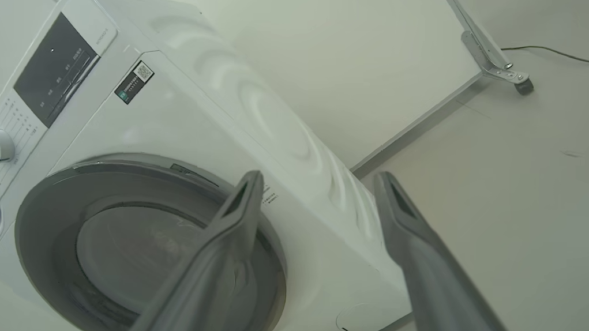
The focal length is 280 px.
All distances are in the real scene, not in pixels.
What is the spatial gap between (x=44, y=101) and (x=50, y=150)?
0.07 meters

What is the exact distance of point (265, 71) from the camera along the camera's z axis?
949mm

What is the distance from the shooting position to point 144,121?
1.264ft

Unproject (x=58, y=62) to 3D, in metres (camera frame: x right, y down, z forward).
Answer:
(-0.299, -0.130, 0.368)

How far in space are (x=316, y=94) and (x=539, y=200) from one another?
2.252 feet

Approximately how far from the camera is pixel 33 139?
40.7cm

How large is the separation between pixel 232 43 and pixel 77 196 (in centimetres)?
68.4

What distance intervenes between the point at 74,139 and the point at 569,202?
702 mm

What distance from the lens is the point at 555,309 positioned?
1.039 ft

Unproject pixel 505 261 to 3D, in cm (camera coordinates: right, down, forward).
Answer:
(32.3, 14.7, 40.6)

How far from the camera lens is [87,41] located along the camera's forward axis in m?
0.35

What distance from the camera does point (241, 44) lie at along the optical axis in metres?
0.93

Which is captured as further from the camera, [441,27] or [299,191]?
[441,27]

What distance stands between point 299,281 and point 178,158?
0.27 m

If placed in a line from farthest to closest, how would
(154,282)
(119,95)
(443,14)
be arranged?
(443,14) > (154,282) > (119,95)

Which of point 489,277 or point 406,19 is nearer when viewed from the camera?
point 489,277

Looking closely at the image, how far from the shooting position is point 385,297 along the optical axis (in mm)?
471

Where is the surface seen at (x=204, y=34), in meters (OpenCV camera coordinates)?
(-0.183, -0.266, 0.595)

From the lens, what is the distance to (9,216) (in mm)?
458

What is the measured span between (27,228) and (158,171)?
0.24 m

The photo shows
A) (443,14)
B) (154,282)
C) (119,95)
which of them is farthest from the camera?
(443,14)

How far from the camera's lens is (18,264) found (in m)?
0.50
